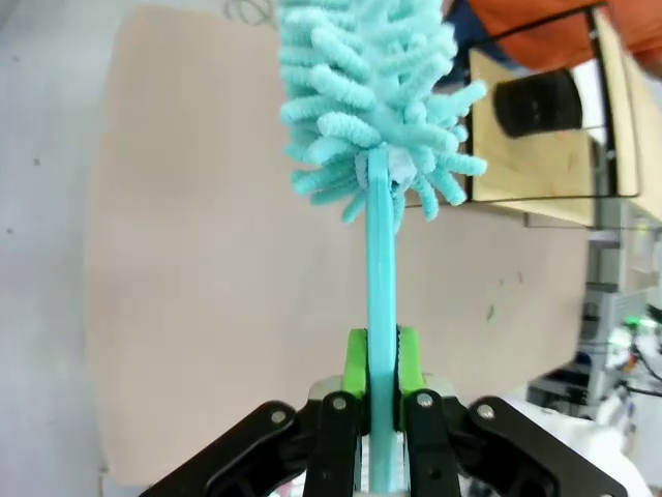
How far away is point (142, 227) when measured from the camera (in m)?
0.384

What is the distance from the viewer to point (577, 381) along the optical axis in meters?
1.840

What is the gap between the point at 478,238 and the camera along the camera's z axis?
2.202 feet

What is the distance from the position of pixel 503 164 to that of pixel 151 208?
1.437 feet

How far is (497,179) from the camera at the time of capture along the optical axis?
17.47 inches

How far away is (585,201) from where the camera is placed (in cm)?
60.1

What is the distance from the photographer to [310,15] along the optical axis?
5.24 inches

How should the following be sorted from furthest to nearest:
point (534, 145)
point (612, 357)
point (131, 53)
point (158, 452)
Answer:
point (612, 357), point (534, 145), point (158, 452), point (131, 53)

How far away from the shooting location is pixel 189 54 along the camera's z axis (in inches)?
15.48

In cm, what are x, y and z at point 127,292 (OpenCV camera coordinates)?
(-22.9, 4.3, 37.8)

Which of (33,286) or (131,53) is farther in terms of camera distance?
(33,286)

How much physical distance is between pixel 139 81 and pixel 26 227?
3.237 feet

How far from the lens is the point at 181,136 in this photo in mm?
399

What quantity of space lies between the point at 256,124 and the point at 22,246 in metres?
1.071

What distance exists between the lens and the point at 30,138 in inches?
36.59

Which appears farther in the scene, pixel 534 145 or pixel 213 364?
pixel 534 145

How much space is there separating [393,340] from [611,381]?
244.7cm

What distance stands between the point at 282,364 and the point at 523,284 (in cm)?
57.9

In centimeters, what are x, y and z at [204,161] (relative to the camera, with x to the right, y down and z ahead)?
(-15.0, -10.9, 41.6)

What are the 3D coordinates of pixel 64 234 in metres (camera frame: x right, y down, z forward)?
(-0.889, -0.064, 1.029)

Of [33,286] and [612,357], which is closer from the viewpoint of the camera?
[33,286]

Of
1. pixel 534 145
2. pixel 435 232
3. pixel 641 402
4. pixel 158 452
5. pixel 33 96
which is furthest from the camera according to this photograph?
pixel 641 402

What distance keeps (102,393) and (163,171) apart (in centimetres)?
27.1
